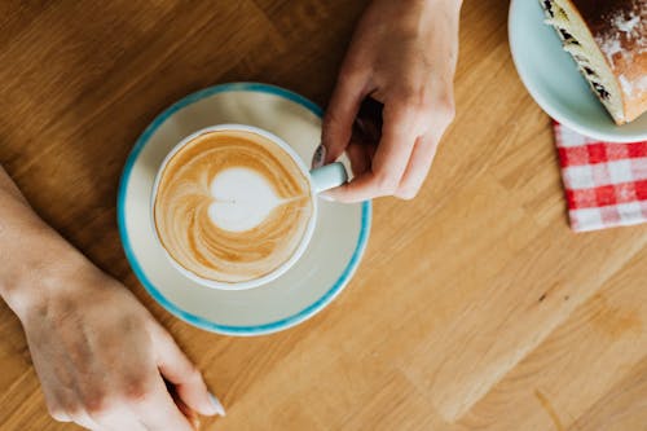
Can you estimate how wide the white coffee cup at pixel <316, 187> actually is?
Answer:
Just about 0.092m.
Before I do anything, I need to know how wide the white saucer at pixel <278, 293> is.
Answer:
Approximately 0.155m.
